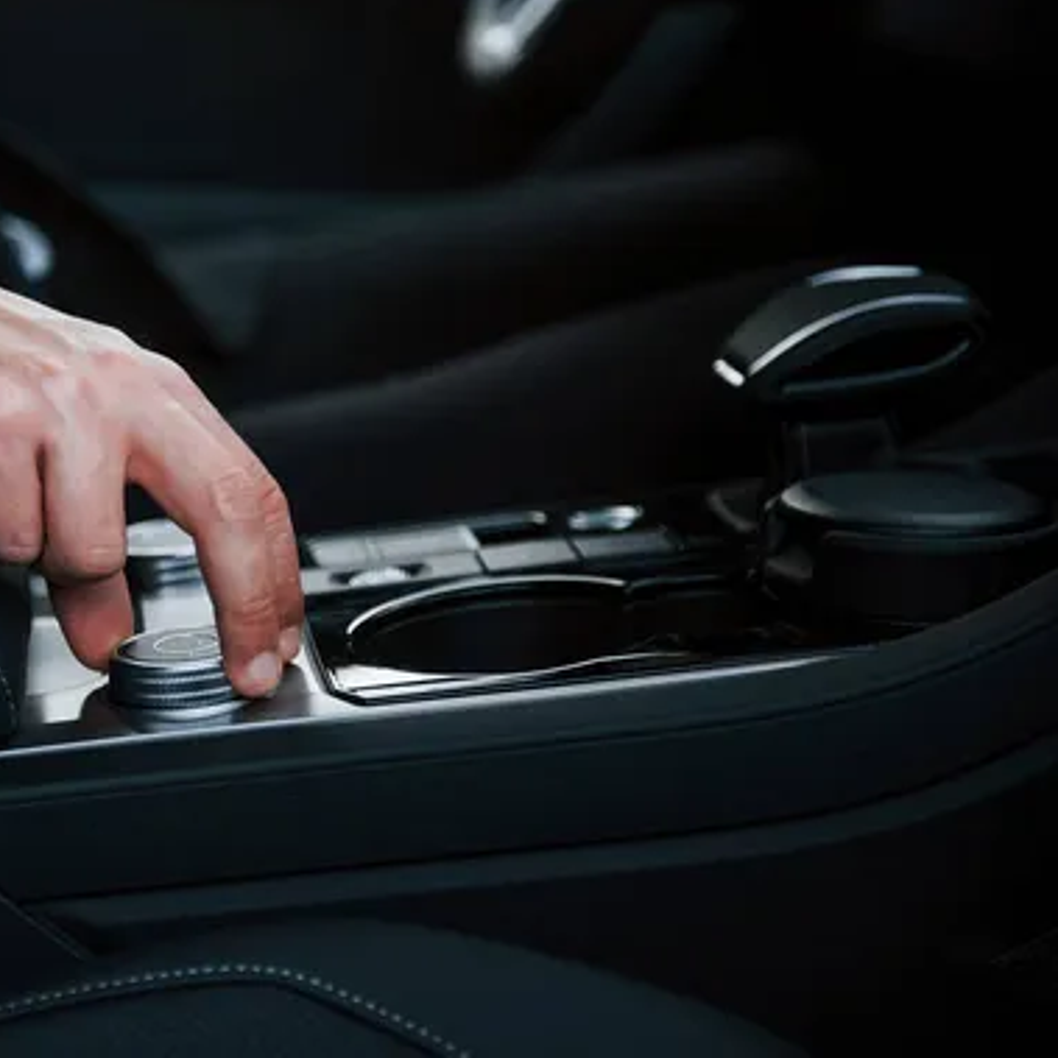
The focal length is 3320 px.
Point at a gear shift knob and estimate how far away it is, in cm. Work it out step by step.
Location: (852, 341)
Edges: (716, 372), (986, 314)
Size in pixels = √((986 - 716)² + (372 - 314)²) = 276 px
True size ≈ 7.9 cm
Depth = focal length · true size / size in pixels = 3320 · 7.9 / 276 = 95.0 cm
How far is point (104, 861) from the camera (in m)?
0.812
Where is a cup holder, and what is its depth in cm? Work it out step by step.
Location: (548, 626)
Edges: (347, 637), (755, 612)
Size in pixels = √((755 - 347)² + (637 - 612)²) = 409 px
True size ≈ 11.3 cm
Depth = focal length · true size / size in pixels = 3320 · 11.3 / 409 = 91.7 cm
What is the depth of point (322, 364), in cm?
125.5
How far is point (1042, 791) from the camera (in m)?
0.817
